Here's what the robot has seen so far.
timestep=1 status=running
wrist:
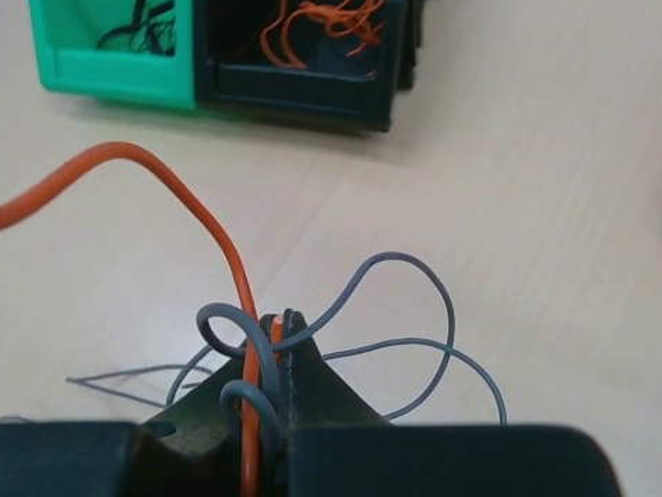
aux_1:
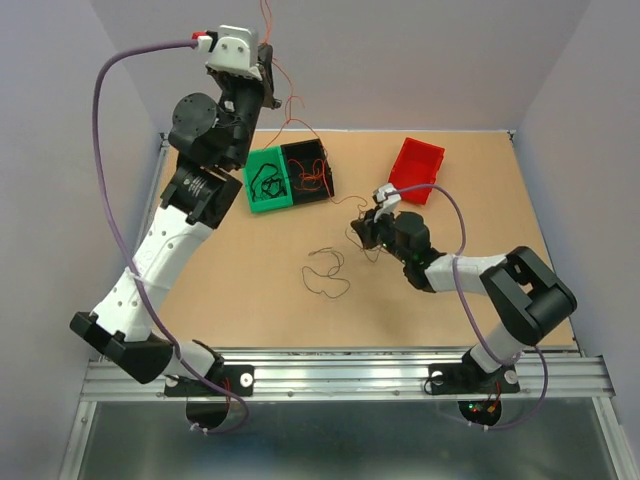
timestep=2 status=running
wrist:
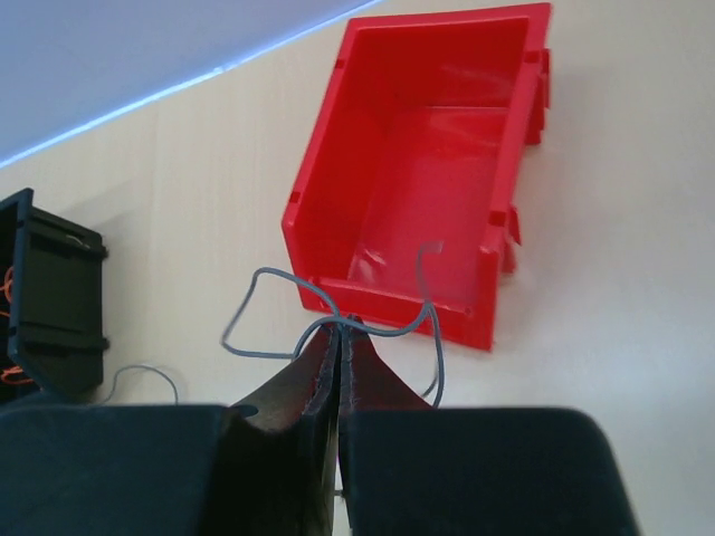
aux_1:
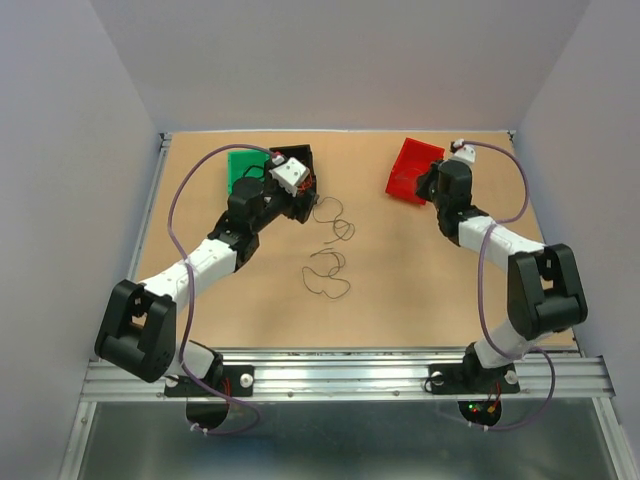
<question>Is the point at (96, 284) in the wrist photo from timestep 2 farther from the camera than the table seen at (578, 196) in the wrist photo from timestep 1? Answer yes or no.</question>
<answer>yes</answer>
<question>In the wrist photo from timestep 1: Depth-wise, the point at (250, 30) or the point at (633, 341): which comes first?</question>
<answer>the point at (633, 341)</answer>
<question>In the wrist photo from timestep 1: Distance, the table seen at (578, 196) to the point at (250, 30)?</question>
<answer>8.8 in</answer>
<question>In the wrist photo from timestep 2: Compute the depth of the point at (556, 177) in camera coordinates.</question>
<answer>10.8 in</answer>
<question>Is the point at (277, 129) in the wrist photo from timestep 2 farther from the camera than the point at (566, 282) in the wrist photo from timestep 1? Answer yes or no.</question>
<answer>yes</answer>
